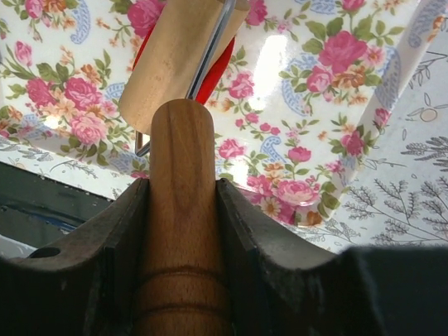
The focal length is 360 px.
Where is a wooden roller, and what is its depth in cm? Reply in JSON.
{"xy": [158, 84], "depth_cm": 19.9}
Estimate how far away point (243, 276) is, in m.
0.067
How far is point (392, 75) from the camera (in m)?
0.214
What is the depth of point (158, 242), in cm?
11.1
